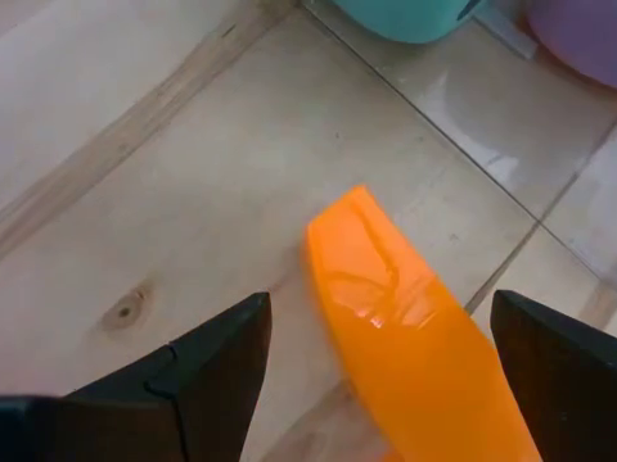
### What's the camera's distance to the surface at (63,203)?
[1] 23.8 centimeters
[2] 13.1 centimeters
2

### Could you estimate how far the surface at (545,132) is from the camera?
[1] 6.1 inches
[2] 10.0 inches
1

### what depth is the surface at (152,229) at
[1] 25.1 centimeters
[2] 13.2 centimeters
2

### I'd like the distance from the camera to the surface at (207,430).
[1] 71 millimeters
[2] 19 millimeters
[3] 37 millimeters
1

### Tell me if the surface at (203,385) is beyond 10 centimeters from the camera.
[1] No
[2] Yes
1

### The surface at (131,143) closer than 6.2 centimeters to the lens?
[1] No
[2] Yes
1

